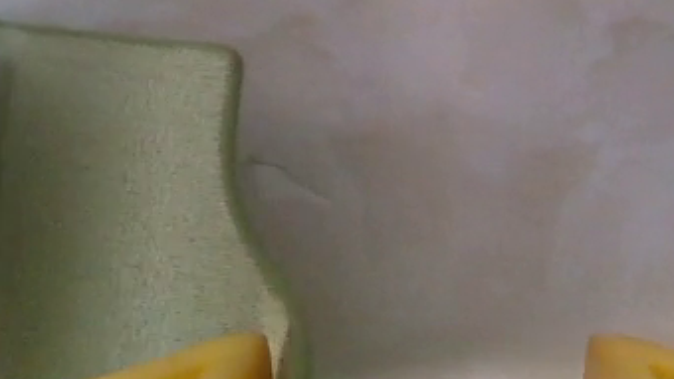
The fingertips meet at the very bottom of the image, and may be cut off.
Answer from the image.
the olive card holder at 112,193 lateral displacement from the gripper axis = 5.9cm to the left
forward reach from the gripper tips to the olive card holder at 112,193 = 5.2cm
